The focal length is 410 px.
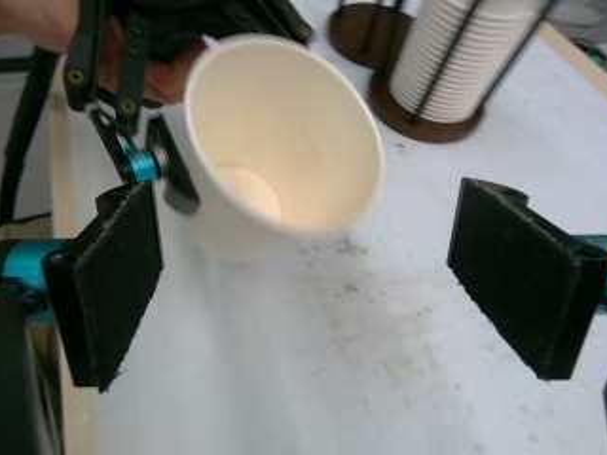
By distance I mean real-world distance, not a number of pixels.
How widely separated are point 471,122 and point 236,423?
12.07 inches

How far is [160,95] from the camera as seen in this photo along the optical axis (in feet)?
0.77

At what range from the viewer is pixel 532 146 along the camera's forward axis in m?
0.38

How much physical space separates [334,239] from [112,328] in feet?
0.72

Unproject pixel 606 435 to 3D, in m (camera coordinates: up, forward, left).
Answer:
(-0.116, 0.243, -0.169)

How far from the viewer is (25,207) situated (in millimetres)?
914

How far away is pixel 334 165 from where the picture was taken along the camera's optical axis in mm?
202

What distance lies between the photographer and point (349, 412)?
227mm

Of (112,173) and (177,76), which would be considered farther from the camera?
(112,173)

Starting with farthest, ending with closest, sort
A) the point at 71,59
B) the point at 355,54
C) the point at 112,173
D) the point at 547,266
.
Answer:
the point at 355,54
the point at 112,173
the point at 71,59
the point at 547,266

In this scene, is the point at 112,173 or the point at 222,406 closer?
the point at 222,406

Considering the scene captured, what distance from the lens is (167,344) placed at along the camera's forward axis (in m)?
0.23

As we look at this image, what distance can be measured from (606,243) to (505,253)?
0.02 metres

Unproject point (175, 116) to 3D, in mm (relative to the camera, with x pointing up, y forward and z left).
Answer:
(92, 335, 107)

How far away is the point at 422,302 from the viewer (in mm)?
272

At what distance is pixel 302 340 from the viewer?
9.67 inches

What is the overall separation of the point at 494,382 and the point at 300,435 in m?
0.12

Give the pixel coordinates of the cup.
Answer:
(279, 143)
